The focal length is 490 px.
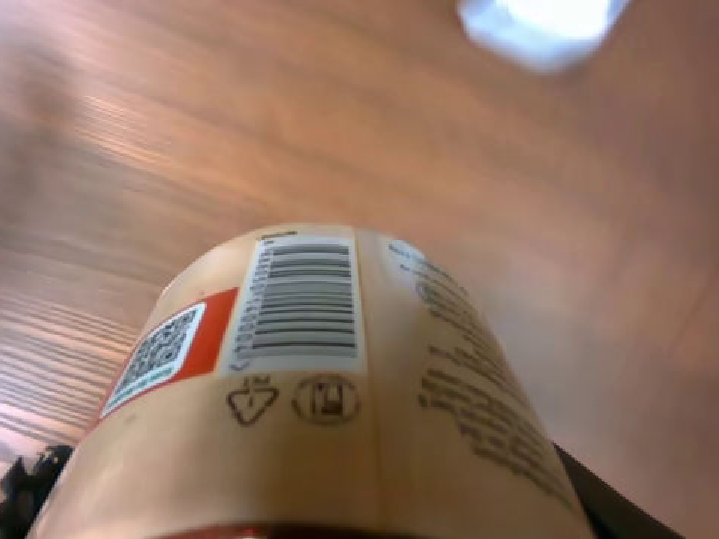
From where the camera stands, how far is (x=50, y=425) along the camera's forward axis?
362 mm

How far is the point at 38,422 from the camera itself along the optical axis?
35.9 centimetres

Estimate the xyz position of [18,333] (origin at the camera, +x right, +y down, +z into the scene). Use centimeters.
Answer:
(-25.9, 4.9, 34.7)

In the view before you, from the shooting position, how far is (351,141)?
0.39m

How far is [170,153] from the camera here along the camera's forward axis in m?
0.36

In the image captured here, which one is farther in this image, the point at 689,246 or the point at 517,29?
the point at 689,246

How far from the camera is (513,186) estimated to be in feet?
1.41

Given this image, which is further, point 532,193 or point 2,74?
point 532,193

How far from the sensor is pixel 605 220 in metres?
0.46

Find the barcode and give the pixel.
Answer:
[307, 300]

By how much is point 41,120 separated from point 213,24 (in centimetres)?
14.4

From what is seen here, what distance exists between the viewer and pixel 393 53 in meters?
0.39

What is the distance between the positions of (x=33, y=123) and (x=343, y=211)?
0.784 feet

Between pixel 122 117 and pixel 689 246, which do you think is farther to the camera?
pixel 689 246

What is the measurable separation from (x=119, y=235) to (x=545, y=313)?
1.214 feet

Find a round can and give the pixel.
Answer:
(330, 404)

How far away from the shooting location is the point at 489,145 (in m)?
0.42

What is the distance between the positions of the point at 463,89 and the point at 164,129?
241mm

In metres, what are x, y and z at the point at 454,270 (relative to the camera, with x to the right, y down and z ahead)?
(0.080, 0.001, 0.426)
